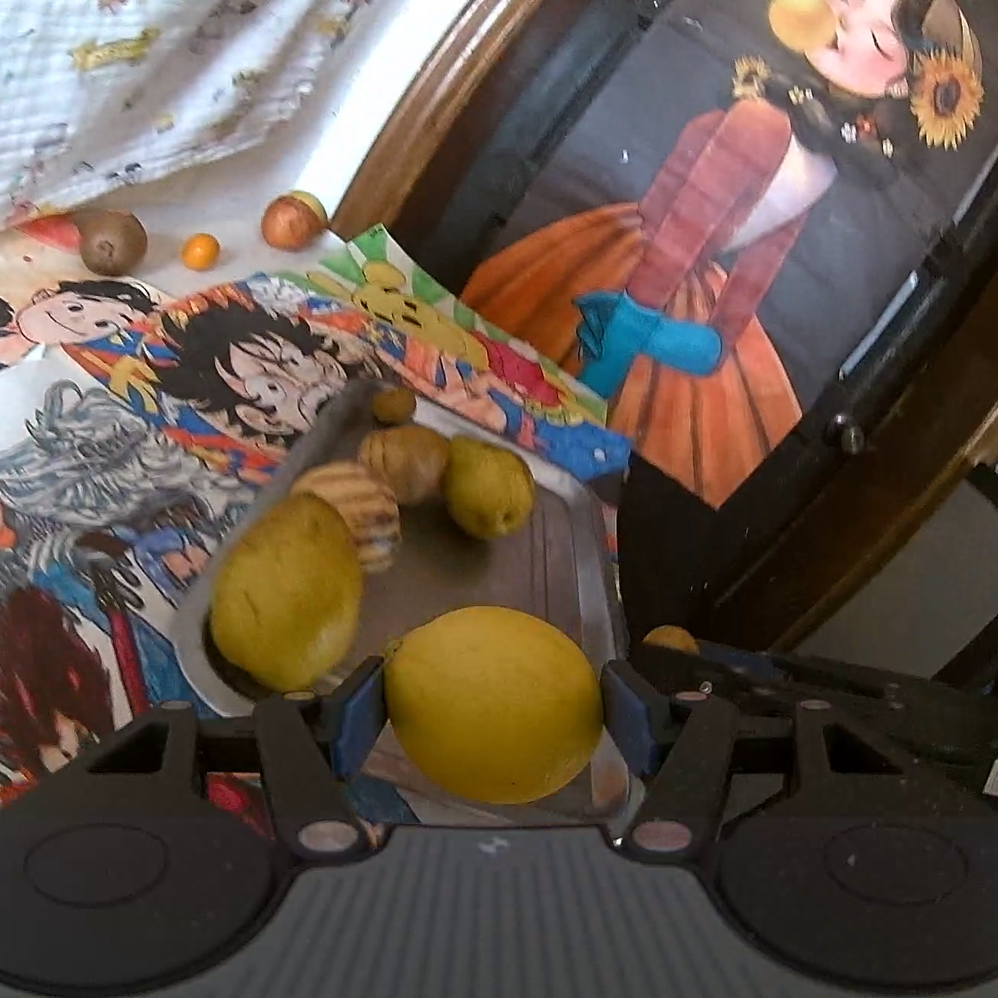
### Loading items starting from the right side of the image, is the orange skirt loaded after or before the large round yellow fruit at (492, 695)?
Before.

### Where would you grab the orange skirt, its right or left side, to pull it in toward the middle of the image?
Left.

### Scanning the photo bottom row first and moving up, which gets encountered later, the large round yellow fruit at (492, 695) or the orange skirt?
The orange skirt.

### If pixel rows were numbered from the bottom of the photo upward, which of the large round yellow fruit at (492, 695) or the orange skirt would sit on a higher-numbered row?
The orange skirt.

